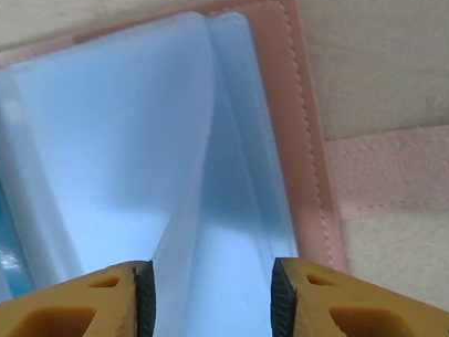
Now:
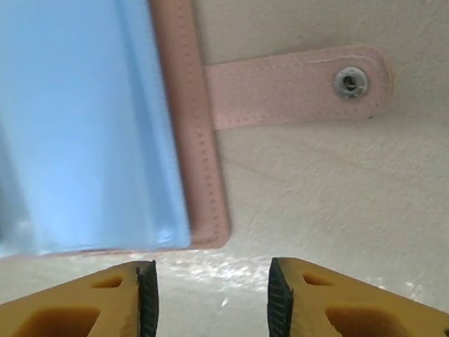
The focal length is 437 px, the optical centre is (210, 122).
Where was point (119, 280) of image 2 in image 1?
on the gripper
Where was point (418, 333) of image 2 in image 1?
on the gripper
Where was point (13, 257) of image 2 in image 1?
out of view
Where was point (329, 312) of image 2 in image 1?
on the gripper
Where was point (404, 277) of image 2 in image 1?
out of view
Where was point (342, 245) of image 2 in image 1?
out of view
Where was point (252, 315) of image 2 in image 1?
out of view
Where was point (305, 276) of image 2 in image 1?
on the gripper
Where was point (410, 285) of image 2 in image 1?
out of view
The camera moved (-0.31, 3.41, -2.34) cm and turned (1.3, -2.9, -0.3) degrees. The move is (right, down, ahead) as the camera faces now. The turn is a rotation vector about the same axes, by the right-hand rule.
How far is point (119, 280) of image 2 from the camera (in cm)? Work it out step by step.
In image 1: it moves with the camera, so can't triangulate
Depth ≈ 8.0 cm
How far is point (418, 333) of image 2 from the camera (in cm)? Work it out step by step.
In image 1: it moves with the camera, so can't triangulate
Depth ≈ 6.2 cm
